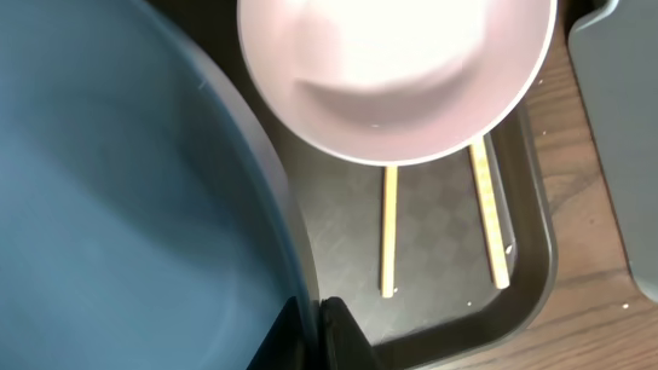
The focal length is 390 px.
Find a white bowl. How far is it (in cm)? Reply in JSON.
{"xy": [394, 47], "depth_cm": 20.0}
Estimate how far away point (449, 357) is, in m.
0.208
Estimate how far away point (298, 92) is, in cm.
19.7
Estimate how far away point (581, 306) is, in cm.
22.5
